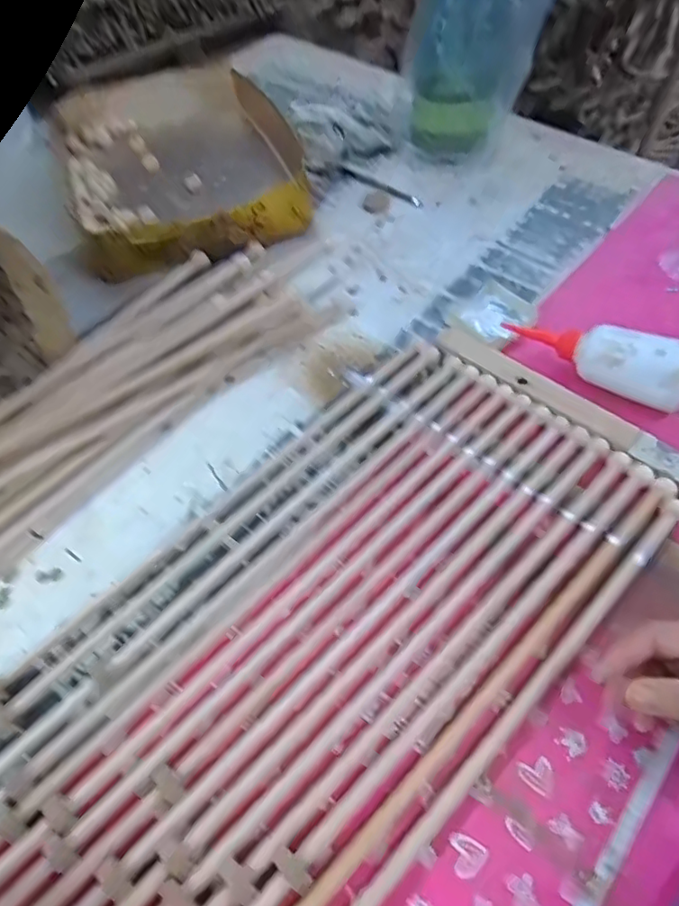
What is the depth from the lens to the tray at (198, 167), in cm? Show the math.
Edge pixels: (71, 201), (302, 146)
True size parallel to the image plane ≈ 32.3 cm
Apparent size = √((302 - 71)² + (201 - 146)²) = 237 px
Focal length ≈ 580 px
Depth = focal length × true size / apparent size = 580 × 32.3 / 237 = 79.0 cm
